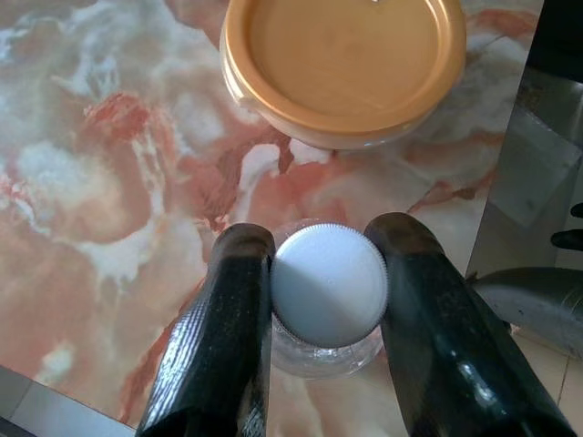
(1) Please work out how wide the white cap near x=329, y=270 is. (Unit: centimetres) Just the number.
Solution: 2.6
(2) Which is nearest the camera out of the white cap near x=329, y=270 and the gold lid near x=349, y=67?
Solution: white cap
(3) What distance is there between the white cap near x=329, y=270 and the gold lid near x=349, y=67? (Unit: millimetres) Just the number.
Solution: 151
